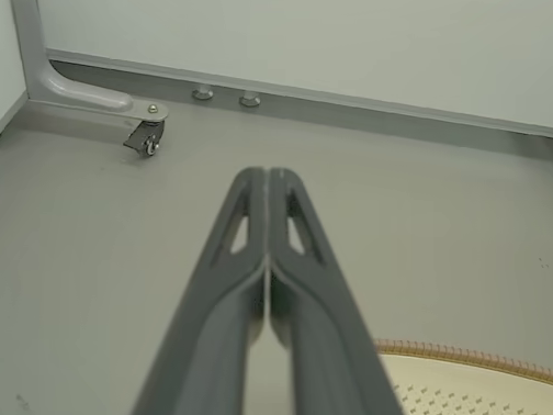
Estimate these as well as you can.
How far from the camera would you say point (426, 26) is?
The camera is 81.4 cm from point (426, 26).
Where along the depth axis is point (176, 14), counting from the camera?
About 81.3 cm from the camera.
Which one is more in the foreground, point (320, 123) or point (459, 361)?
Looks like point (459, 361).
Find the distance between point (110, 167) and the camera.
80.5 cm from the camera.
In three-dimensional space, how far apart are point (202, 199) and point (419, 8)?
43.5 cm or so.
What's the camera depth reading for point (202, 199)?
It's 78.6 cm away.
